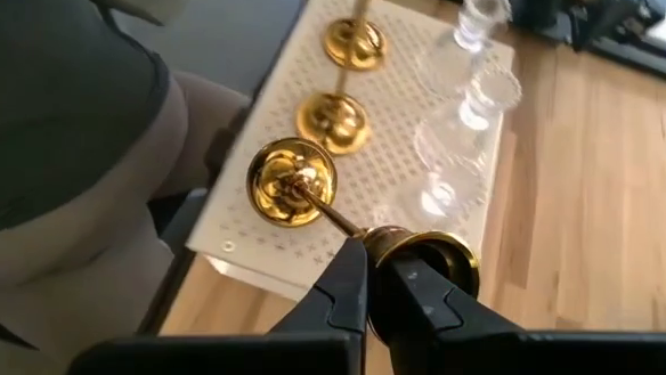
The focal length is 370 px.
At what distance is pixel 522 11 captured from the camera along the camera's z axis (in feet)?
2.08

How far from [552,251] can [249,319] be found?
410mm

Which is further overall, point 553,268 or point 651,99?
point 651,99

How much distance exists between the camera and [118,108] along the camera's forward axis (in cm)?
54.9

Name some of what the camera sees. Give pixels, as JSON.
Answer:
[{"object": "cup", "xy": [433, 255]}]

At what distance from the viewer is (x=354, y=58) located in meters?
0.37

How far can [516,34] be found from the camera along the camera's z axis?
640mm

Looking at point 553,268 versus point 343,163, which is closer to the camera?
point 343,163

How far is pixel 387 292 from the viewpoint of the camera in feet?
0.28

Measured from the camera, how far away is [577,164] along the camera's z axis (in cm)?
55.5

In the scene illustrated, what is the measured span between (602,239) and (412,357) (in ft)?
1.90

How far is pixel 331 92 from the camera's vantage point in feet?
1.13

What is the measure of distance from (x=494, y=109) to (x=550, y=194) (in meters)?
0.32

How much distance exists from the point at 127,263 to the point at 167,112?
260 millimetres

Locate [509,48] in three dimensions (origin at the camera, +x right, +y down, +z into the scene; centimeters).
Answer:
(20.0, -15.8, 41.1)

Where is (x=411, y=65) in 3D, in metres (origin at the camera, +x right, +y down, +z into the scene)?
(0.082, -0.127, 0.384)

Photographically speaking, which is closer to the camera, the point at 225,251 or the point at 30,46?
the point at 225,251

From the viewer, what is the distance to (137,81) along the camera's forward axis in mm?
589
